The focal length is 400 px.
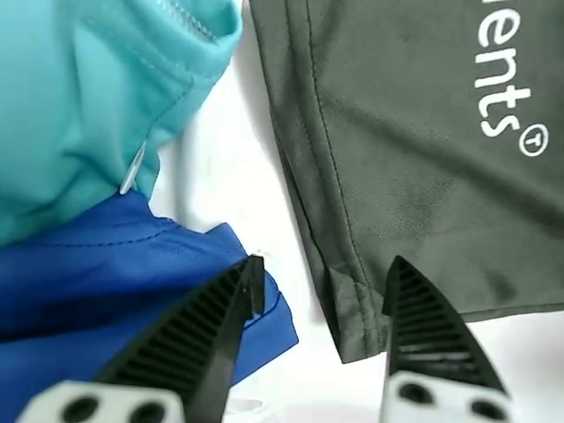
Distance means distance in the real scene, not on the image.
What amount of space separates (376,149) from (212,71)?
2.80 inches

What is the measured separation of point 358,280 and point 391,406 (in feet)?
0.378

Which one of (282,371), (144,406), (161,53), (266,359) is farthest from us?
(282,371)

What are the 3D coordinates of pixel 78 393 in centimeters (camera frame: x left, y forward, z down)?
(3.6, 7.4, 3.4)

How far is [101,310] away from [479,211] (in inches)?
6.10

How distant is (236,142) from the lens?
15.1 centimetres

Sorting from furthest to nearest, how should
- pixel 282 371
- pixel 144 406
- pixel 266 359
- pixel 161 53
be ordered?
pixel 282 371 > pixel 266 359 > pixel 161 53 > pixel 144 406

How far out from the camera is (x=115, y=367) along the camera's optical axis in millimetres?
83

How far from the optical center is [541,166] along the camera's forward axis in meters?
0.161

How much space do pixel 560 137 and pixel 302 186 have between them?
0.101 metres

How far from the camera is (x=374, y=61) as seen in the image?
0.138 meters

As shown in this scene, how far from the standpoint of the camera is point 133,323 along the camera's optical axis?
0.137 meters

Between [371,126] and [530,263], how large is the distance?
4.25 inches

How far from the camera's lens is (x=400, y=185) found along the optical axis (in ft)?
0.535

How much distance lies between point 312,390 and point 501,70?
187 mm

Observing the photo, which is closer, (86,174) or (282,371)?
(86,174)

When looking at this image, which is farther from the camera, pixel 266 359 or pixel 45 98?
pixel 266 359

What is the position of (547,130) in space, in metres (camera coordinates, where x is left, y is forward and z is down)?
(-0.105, 0.154, -0.029)

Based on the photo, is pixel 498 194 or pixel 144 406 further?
pixel 498 194

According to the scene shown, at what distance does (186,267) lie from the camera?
0.143 m

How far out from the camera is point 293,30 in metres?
0.130

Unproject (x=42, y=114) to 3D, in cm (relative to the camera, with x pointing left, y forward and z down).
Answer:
(6.8, 11.8, -2.7)

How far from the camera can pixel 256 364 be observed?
15.9 centimetres
